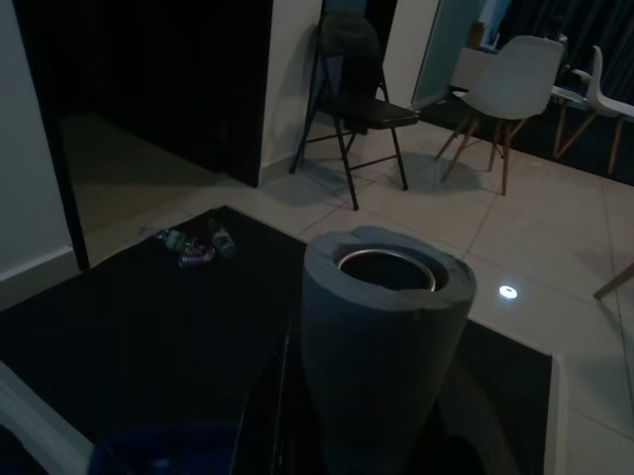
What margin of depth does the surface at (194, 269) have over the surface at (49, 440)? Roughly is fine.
21 inches
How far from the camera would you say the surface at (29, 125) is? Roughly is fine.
39 inches
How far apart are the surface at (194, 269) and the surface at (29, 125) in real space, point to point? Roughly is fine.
25 inches
